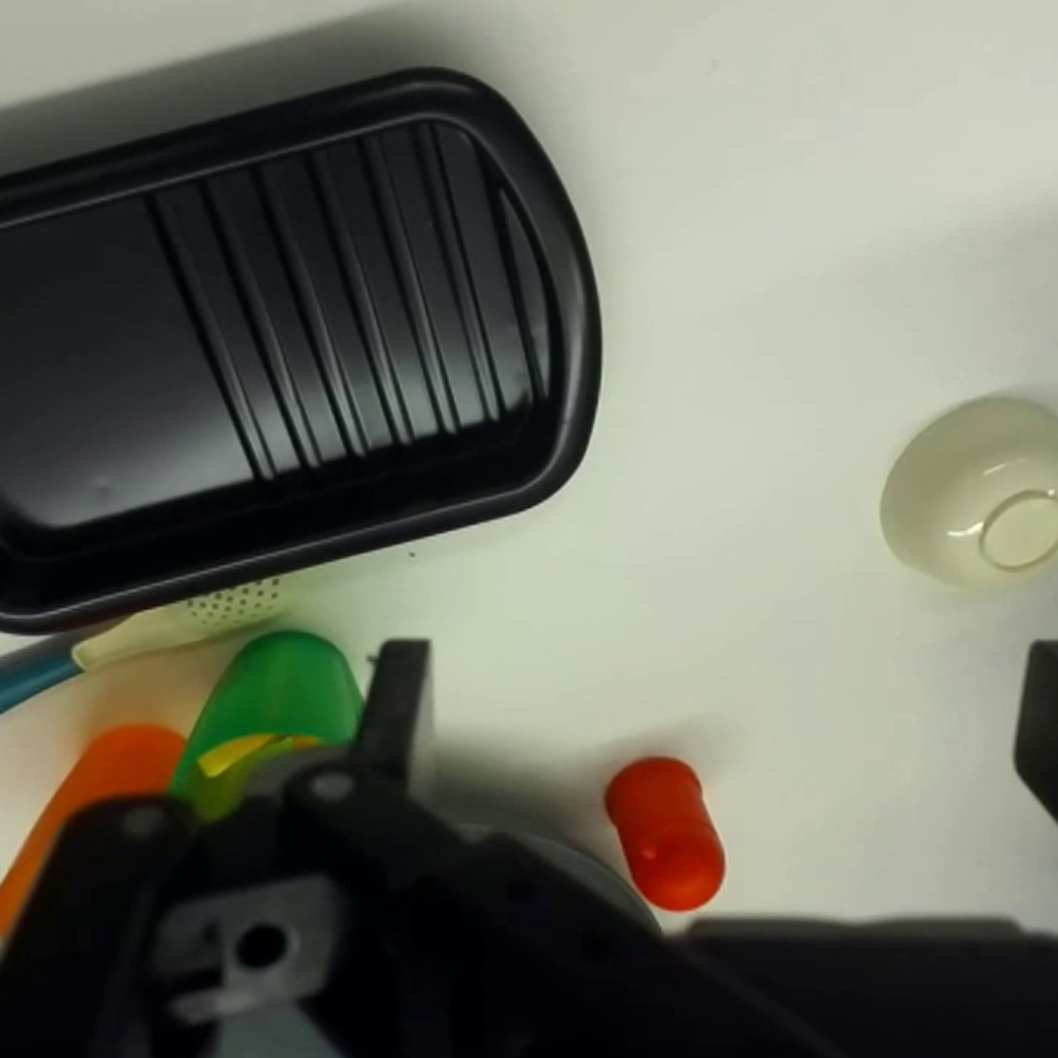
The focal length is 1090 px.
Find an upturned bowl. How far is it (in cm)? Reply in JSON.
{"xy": [974, 492], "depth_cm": 41.5}
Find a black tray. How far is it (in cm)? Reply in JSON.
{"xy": [187, 348], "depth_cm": 37.6}
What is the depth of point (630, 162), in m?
0.367
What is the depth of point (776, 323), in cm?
40.2
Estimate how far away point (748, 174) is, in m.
0.374
